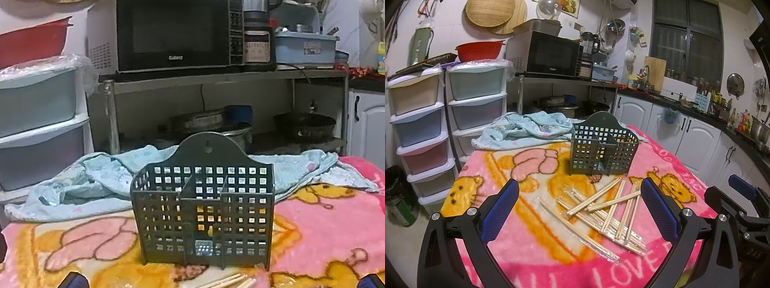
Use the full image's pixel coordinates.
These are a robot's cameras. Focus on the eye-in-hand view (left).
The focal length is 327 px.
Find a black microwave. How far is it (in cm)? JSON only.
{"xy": [174, 30], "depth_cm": 90.7}
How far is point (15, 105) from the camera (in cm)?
72.6
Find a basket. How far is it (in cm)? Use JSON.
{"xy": [203, 205], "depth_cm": 38.9}
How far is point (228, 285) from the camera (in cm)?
38.2
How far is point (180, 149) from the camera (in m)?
0.441
